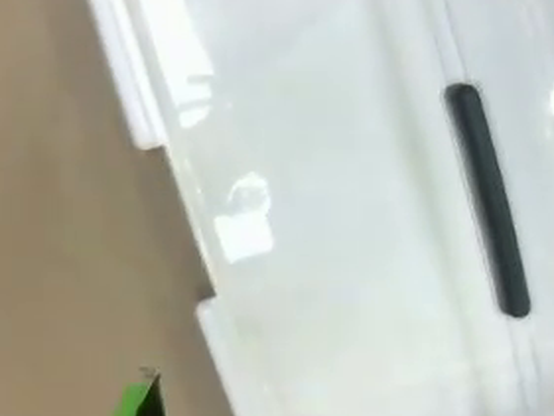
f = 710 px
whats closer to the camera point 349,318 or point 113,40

point 113,40

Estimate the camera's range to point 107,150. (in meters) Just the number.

0.441

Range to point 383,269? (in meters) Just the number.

0.463

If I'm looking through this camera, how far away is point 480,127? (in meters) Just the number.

0.439

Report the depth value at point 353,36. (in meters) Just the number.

0.437

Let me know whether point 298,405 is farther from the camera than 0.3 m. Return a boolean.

True

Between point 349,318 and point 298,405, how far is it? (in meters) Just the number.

0.070

